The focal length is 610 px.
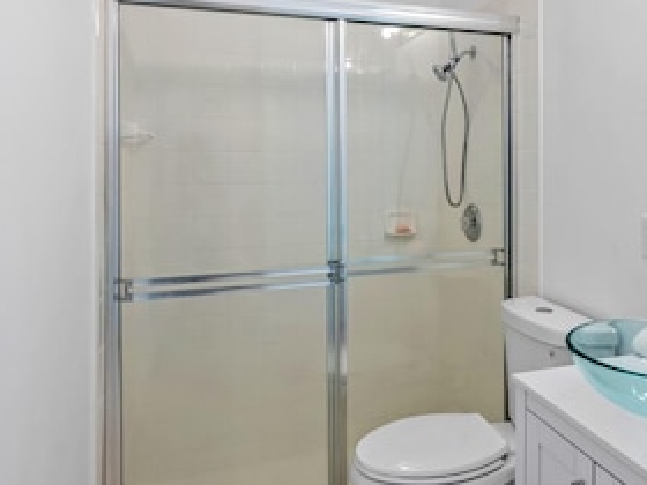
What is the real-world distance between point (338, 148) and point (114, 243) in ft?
2.51

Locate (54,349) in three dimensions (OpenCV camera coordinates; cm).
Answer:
(-54, 21, 145)

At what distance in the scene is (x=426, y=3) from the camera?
2806 mm

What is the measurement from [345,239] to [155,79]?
816 millimetres

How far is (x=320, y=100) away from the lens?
2.11 metres

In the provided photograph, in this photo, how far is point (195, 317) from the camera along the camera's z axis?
2.14 m

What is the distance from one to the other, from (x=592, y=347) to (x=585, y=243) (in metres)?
0.51

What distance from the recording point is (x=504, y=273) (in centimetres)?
229

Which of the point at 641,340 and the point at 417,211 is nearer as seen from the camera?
the point at 641,340

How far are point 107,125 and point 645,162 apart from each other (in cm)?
157

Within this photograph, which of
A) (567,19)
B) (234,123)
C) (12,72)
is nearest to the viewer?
(12,72)

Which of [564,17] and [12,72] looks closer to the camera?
[12,72]

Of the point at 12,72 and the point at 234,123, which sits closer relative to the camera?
the point at 12,72

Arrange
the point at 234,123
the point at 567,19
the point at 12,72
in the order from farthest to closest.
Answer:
the point at 234,123
the point at 567,19
the point at 12,72

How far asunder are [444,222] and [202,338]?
0.94m

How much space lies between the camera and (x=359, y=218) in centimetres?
221

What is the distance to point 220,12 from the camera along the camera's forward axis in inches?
78.9

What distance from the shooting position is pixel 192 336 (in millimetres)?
2148

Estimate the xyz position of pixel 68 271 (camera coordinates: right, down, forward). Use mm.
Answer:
(-570, 51, 1564)

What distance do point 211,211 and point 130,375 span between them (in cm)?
56

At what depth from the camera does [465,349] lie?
236 cm

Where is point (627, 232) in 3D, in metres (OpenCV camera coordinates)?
(0.83, -0.03, 1.56)

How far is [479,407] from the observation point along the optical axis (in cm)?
237
